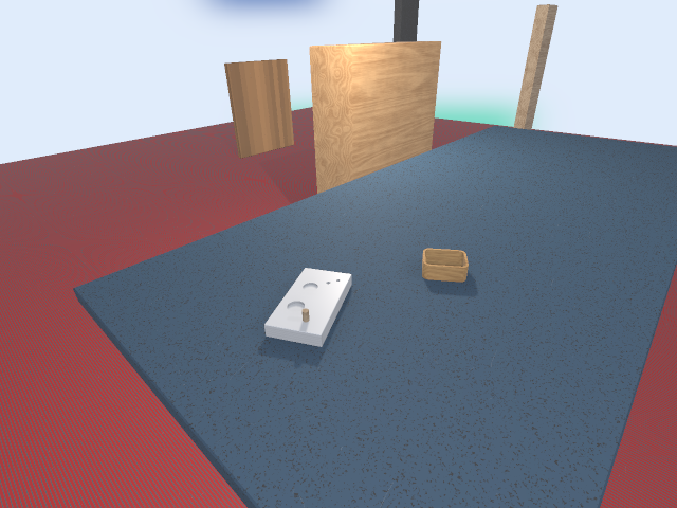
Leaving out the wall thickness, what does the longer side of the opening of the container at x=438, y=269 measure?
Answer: Approximately 0.064 meters
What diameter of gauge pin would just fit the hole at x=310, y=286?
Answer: Approximately 0.023 meters
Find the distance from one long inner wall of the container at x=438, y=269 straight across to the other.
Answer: Approximately 0.052 meters
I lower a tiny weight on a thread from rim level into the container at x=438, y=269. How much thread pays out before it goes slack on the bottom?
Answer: Approximately 0.024 meters
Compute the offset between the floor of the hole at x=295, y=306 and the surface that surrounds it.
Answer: Approximately 0.004 meters
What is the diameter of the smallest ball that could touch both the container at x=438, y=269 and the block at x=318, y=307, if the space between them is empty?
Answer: Approximately 0.120 meters
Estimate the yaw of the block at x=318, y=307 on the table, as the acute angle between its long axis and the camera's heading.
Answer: Approximately 18°
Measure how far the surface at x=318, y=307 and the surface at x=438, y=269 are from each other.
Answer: Approximately 0.212 meters
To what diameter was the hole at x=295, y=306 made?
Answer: Approximately 0.026 meters
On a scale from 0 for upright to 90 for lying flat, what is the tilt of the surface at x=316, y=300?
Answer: Approximately 90°
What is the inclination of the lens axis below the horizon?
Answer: Approximately 29°
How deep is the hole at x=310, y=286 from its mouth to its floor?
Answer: Approximately 0.003 meters
